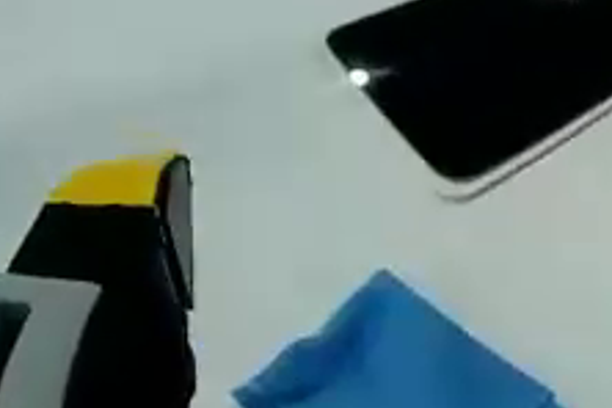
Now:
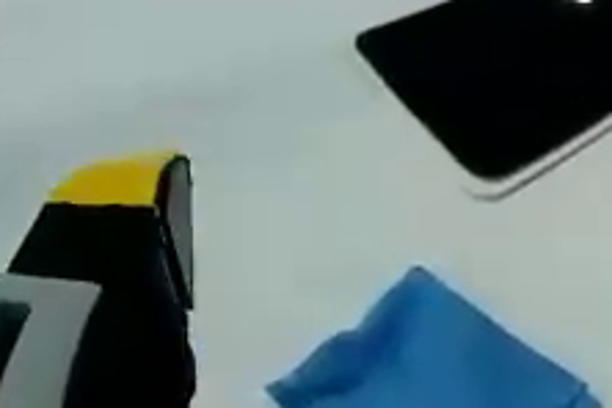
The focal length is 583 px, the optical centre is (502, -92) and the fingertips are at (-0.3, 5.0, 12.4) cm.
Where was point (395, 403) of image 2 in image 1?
out of view
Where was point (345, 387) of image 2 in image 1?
[308, 394]
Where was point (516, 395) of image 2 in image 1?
[484, 403]
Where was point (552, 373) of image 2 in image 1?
[519, 380]
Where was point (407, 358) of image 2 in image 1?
[371, 365]
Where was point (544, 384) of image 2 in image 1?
[511, 392]
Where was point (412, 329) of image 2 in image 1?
[375, 335]
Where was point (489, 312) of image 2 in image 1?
[455, 318]
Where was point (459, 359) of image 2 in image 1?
[426, 366]
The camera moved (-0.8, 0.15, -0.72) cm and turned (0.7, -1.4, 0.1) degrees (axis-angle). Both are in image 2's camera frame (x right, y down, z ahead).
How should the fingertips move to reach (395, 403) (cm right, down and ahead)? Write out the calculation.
Same point in image 1: out of view, so can't triangulate
Depth ≈ 16.1 cm
Right of the camera ≈ -4.1 cm
Down from the camera ≈ 19.1 cm
From the fingertips = (right, down, depth) - fingertips = (-4.1, 19.1, 16.1) - (-0.3, 5.0, 12.4) = (-3.8, 14.1, 3.7) cm
Would the fingertips close on that exact spot? no
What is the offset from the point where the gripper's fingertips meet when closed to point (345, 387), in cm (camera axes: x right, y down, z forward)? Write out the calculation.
Same point in image 1: (308, 394)
Lens distortion: too large to triangulate
Depth ≈ 16.5 cm
Right of the camera ≈ -6.2 cm
Down from the camera ≈ 18.8 cm
From the fingertips = (right, down, depth) - fingertips = (-6.2, 18.8, 16.5) - (-0.3, 5.0, 12.4) = (-5.9, 13.8, 4.1) cm
Would the fingertips close on that exact spot? no
